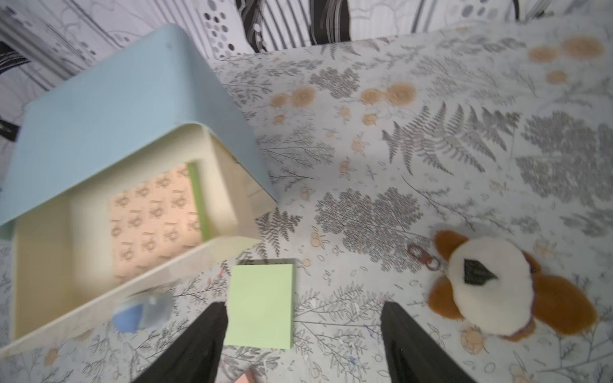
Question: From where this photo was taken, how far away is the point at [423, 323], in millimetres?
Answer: 204 millimetres.

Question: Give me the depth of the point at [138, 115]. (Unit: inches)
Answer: 6.1 inches.

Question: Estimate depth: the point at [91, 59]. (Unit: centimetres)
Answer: 52.4 centimetres.

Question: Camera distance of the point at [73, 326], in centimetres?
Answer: 15.5 centimetres.

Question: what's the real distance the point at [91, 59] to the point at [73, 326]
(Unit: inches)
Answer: 25.3 inches.

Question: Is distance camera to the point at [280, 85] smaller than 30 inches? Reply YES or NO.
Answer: YES.

